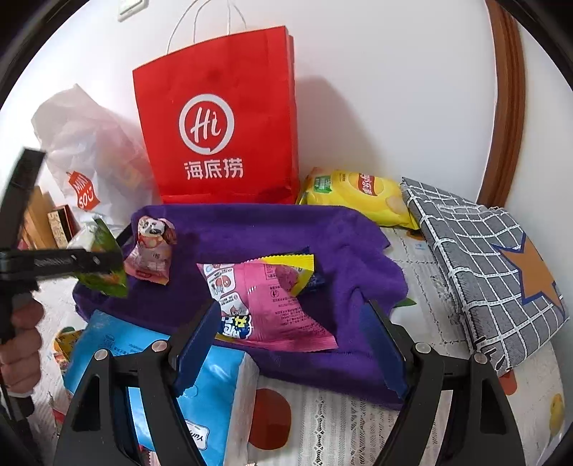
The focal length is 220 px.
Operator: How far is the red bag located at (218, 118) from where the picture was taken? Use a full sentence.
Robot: The red bag located at (218, 118) appears at a camera distance of 23.3 centimetres.
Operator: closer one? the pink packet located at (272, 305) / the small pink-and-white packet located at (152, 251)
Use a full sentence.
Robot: Looking at the pink packet located at (272, 305) and the small pink-and-white packet located at (152, 251), the camera sits closer to the pink packet.
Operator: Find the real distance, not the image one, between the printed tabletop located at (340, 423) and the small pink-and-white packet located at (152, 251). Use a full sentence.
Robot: From the printed tabletop located at (340, 423) to the small pink-and-white packet located at (152, 251) it is 25.6 centimetres.
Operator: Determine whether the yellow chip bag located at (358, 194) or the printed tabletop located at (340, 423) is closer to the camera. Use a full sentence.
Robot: Between the printed tabletop located at (340, 423) and the yellow chip bag located at (358, 194), the nearer to the camera turns out to be the printed tabletop.
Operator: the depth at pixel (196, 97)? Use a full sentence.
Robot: The distance from the camera to pixel (196, 97) comes out to 21.4 centimetres.
